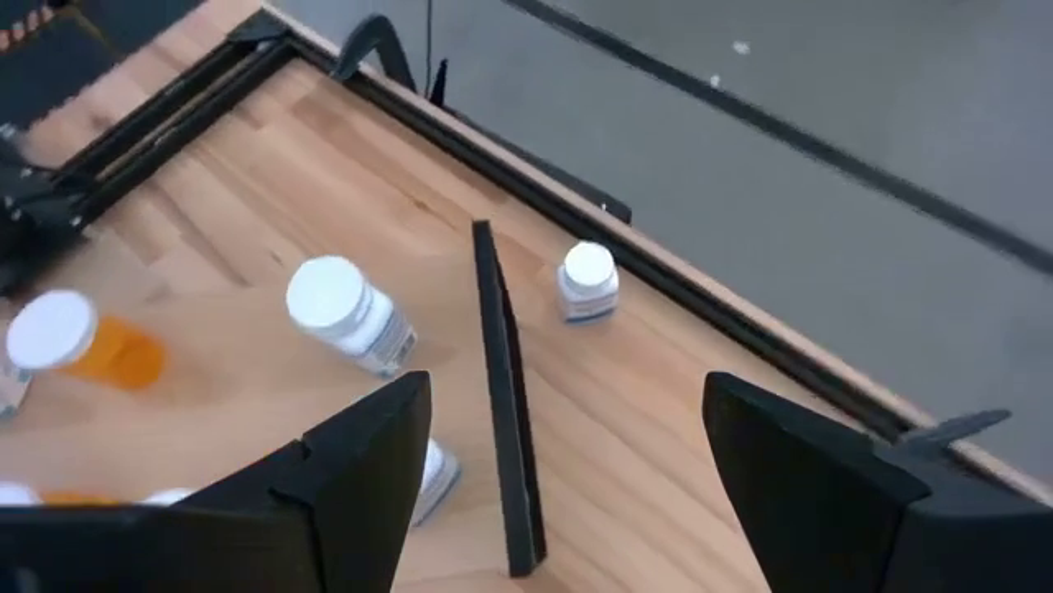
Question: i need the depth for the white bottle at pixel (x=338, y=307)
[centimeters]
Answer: 26.1 cm

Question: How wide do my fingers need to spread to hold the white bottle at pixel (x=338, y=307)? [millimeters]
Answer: 36 mm

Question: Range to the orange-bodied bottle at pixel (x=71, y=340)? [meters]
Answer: 0.285 m

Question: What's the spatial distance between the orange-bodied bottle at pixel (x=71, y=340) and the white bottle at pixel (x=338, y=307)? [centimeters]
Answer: 15.6 cm

